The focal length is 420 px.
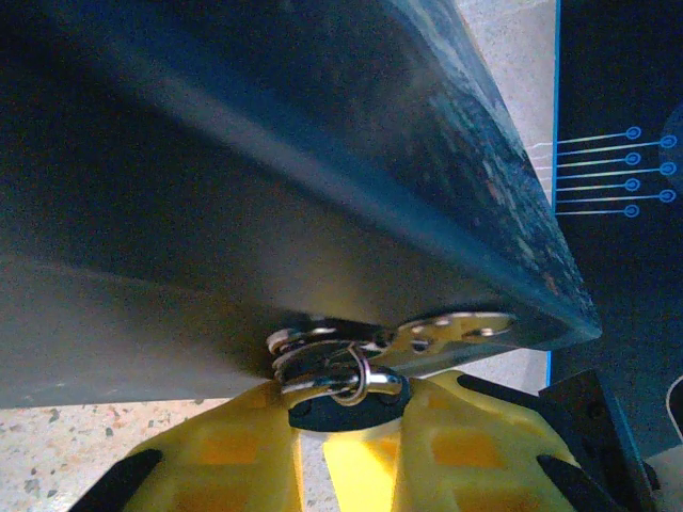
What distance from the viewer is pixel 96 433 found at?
12.2 centimetres

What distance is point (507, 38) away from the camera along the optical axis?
0.42m

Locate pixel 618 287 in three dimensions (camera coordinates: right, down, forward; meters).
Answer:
(0.389, 0.045, 0.578)

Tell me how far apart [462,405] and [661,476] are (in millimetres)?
101

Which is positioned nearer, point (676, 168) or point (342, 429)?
point (342, 429)

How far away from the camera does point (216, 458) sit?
6.5 centimetres

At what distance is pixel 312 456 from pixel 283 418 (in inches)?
5.44

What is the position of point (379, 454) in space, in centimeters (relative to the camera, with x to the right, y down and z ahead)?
(0.9, 4.9, 10.2)

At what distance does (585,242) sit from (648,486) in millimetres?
562

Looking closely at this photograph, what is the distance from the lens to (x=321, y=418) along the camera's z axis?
0.08 meters

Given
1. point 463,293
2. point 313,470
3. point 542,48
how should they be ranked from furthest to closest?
point 542,48 > point 313,470 > point 463,293

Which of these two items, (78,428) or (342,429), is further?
(78,428)

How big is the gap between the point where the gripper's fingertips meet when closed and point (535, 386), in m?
0.51

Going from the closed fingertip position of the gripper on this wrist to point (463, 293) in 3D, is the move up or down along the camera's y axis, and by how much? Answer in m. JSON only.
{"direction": "up", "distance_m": 0.028}

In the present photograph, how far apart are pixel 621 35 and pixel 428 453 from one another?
74.8 centimetres

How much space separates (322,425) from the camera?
0.08 metres

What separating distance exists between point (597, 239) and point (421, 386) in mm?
624

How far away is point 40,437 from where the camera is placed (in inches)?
4.37

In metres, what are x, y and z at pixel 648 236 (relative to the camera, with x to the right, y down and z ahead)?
(0.420, -0.026, 0.562)

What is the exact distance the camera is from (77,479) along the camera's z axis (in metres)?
0.12

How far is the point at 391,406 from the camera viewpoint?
8.2 centimetres

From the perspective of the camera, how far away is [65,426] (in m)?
0.12

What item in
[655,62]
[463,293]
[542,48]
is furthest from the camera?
[655,62]

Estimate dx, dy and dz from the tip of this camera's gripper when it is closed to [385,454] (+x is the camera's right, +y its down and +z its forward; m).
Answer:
(0.010, 0.015, 0.009)

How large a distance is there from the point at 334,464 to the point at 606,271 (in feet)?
2.01

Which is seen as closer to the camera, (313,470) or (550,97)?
(313,470)

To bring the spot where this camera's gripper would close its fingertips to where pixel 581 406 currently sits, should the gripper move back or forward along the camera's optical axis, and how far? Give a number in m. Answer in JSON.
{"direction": "forward", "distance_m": 0.053}
